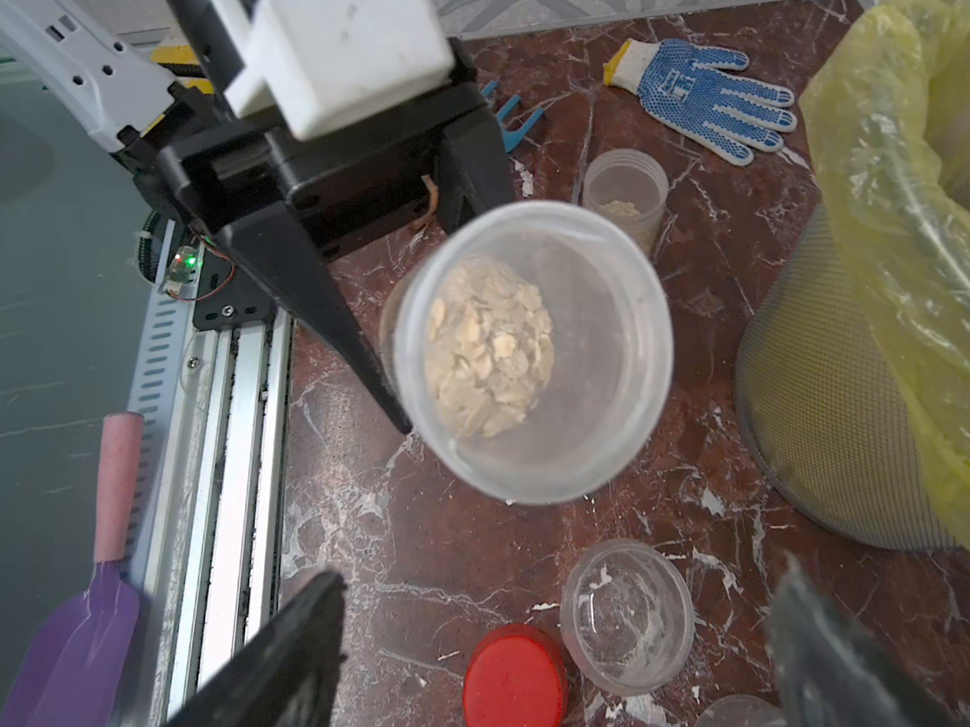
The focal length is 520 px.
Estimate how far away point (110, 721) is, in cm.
35.1
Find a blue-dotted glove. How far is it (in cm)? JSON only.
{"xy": [721, 108], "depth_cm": 58.9}
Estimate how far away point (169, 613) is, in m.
0.378
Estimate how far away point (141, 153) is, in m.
0.379
